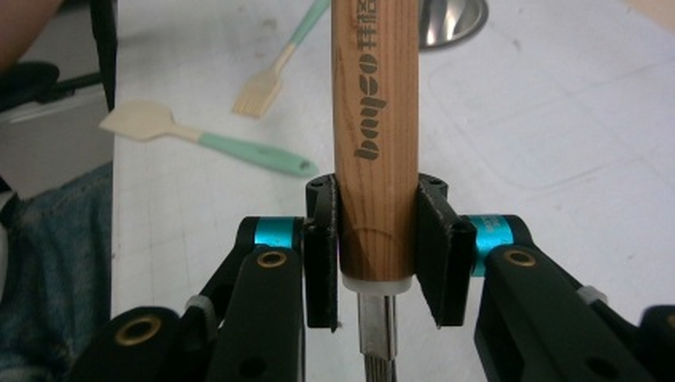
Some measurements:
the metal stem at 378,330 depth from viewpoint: 3 inches
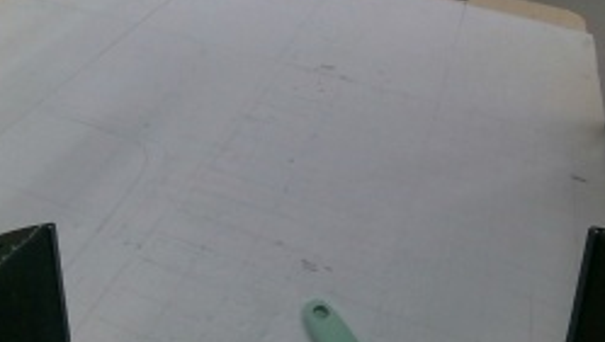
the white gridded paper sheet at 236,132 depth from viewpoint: 14 inches
